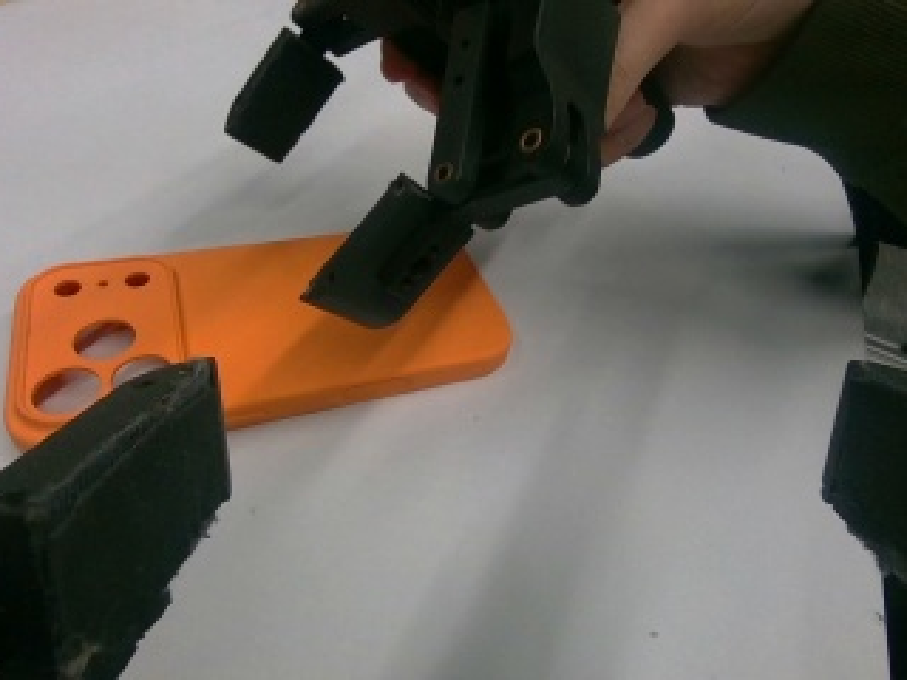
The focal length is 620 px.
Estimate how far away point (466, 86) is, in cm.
13.6
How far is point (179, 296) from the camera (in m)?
0.202
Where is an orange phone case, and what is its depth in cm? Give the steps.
Location: (117, 318)
Opposite edges: (14, 360), (498, 307)
Size in the image = √((498 − 14)² + (360 − 307)²) = 487 px
Physical size ≈ 15.0 cm
Distance = focal length × physical size ÷ size in the image = 620 × 15.0 ÷ 487 = 19.1 cm
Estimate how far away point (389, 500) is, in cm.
17.7
